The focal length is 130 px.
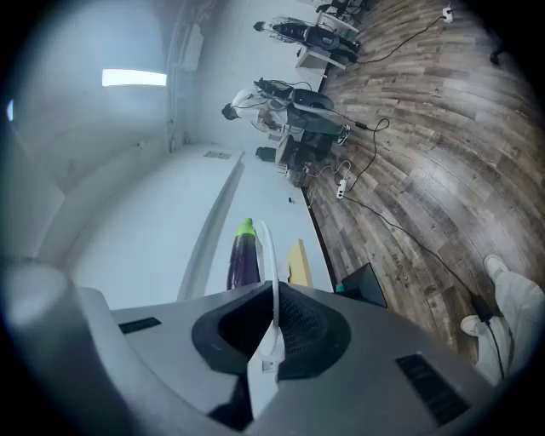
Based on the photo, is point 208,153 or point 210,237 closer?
point 210,237

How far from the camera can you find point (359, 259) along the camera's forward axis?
3.480 ft

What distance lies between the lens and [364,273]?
3.082 ft

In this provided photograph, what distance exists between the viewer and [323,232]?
68.94 inches

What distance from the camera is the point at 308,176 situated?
2387mm

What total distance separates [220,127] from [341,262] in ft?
12.045

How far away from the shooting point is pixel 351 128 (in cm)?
134.7

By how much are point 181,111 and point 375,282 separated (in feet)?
14.402

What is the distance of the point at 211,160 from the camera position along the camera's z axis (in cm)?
231.2

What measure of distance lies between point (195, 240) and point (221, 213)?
580mm

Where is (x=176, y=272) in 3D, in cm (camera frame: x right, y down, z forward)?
(-74.9, 42.8, 81.0)

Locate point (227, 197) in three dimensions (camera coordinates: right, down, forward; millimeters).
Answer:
(-676, -287, 1819)

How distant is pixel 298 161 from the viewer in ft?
8.174

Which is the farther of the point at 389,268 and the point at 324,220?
the point at 324,220

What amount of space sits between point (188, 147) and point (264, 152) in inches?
73.83

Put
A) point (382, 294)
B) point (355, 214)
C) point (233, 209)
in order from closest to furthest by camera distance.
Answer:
point (382, 294) → point (355, 214) → point (233, 209)

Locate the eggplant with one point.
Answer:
(243,257)

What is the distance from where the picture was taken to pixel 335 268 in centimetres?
136.5
